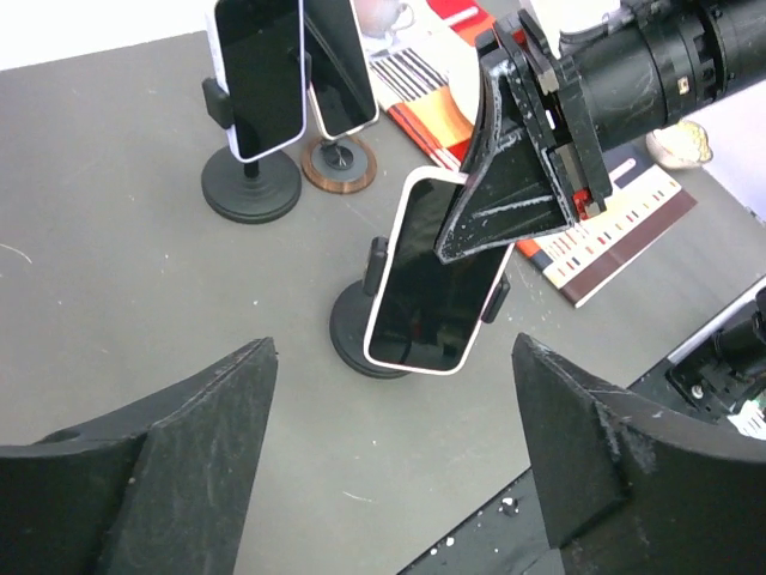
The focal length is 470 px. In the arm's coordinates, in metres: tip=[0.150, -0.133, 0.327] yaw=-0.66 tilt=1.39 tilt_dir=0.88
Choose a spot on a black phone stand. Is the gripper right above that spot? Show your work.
Black phone stand: pixel (352, 308)
Spot straight below the gripper: (327, 478)
Error right in the image ≈ 0.012 m
Error up in the image ≈ 0.164 m
Image right, in the arm's axes = (cos(yaw), sin(yaw)) = (cos(-0.66), sin(-0.66)) = (0.790, -0.613)
Image up, in the arm's axes = (-sin(yaw), cos(yaw)) = (0.613, 0.790)
Move = error right × image right + error up × image up = 0.012 × (0.790, -0.613) + 0.164 × (0.613, 0.790) = (0.110, 0.122) m
Target = tip + move = (0.150, -0.133) + (0.110, 0.122) = (0.260, -0.011) m
Length of the move = √(0.110² + 0.122²) = 0.164 m
Lined up (within 0.02 m)? 0.164 ≥ 0.02, so no
